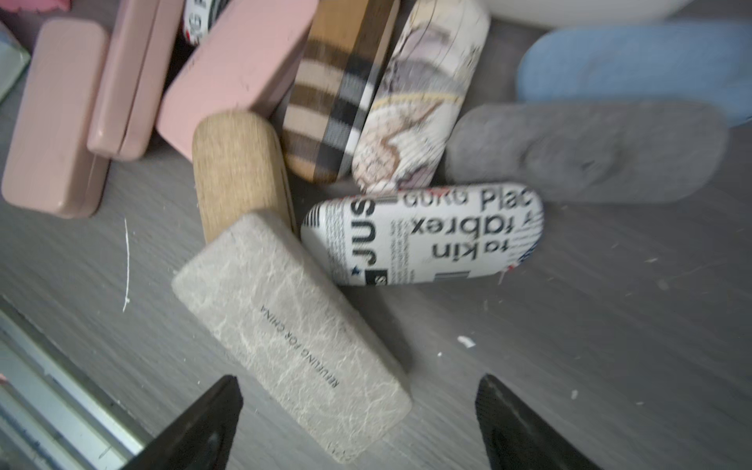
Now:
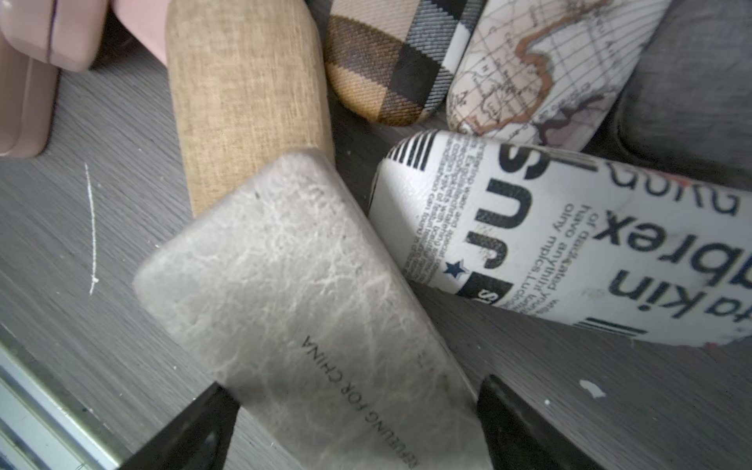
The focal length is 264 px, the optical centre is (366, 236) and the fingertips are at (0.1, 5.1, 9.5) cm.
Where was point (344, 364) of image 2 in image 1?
[284, 320]
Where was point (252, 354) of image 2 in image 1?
[234, 318]
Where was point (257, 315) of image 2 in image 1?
[235, 295]
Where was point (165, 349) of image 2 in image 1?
[177, 346]
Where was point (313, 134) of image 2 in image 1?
[269, 195]
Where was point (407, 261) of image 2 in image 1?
[331, 273]
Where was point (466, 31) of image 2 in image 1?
[357, 132]
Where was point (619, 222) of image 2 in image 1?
[418, 222]
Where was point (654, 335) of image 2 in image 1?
[475, 272]
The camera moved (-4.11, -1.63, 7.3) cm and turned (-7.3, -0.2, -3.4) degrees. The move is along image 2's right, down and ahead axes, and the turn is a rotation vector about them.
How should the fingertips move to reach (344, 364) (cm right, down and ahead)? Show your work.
Match in image 1: (284, 320)
Lens distortion: small
Corrected for the turn = (284, 320) rotated by (7.3, 0.2, 3.4) degrees = (284, 279)
Parallax in y = 279 - 364 = -85 px
Pixels from centre = 279 - 236 = 43 px
Depth = (focal length · move down - pixels from centre · move ahead) / parallax = (264 · (-1.63) - 43 · 7.3) / (-85) = (-430.32 - 313.9) / (-85) = -744.22 / (-85) = 8.8 cm
Right of the camera ≈ -0.7 cm
Down from the camera ≈ 4.0 cm
From the fingertips = (right, down, depth) - fingertips = (-0.7, 4.0, 8.8) - (0.1, 5.1, 9.5) = (-0.8, -1.1, -0.7) cm
Is that point where the fingertips would close? maybe
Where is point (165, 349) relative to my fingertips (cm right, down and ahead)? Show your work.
Match in image 1: (177, 346)
Lens distortion: small
Corrected for the turn = (177, 346) rotated by (7.3, 0.2, 3.4) degrees = (181, 297)
Parallax in y = 297 - 349 = -52 px
Pixels from centre = 297 - 236 = 61 px
Depth = (focal length · move down - pixels from centre · move ahead) / parallax = (264 · (-1.63) - 61 · 7.3) / (-52) = (-430.32 - 445.3) / (-52) = -875.62 / (-52) = 16.8 cm
Right of the camera ≈ -12.8 cm
Down from the camera ≈ 6.7 cm
From the fingertips = (right, down, depth) - fingertips = (-12.8, 6.7, 16.8) - (0.1, 5.1, 9.5) = (-12.9, 1.6, 7.3) cm
Is that point where the fingertips would close? no
